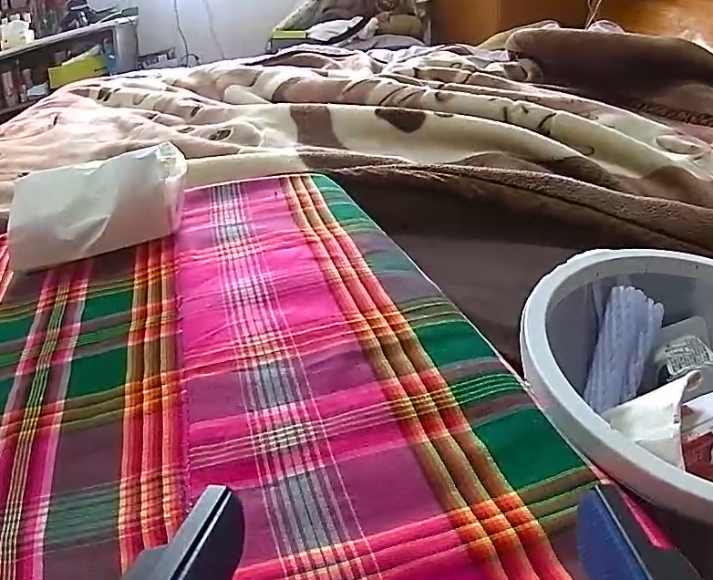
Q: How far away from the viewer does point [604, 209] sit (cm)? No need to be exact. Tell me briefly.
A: Somewhere near 60cm.
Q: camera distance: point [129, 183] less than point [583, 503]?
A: no
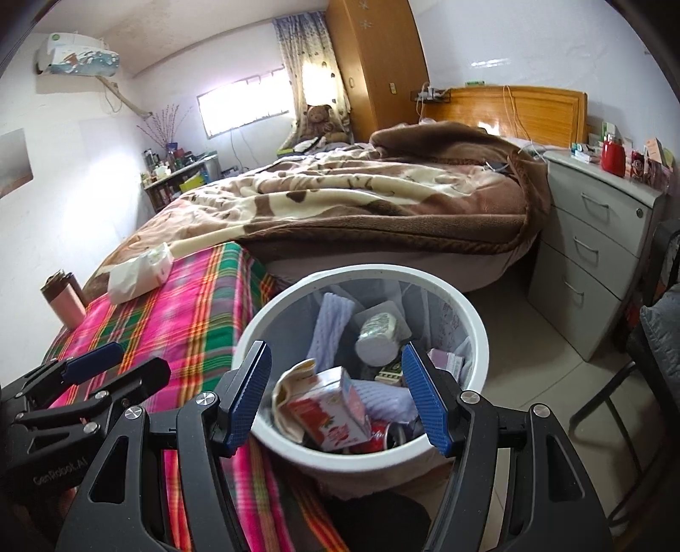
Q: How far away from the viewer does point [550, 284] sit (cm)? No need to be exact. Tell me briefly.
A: Somewhere near 67cm.
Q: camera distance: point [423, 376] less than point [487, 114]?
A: yes
